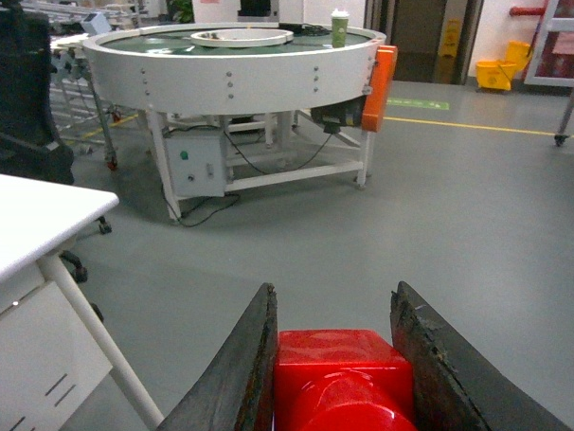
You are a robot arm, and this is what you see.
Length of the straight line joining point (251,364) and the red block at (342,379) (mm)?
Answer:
approximately 20 mm
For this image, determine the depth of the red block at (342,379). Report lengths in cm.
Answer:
approximately 7.6 cm
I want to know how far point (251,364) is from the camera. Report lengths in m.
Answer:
approximately 0.069 m
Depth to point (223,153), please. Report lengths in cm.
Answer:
approximately 185.7 cm
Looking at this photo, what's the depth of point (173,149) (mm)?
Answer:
approximately 1799 mm
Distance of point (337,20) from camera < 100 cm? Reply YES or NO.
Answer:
NO
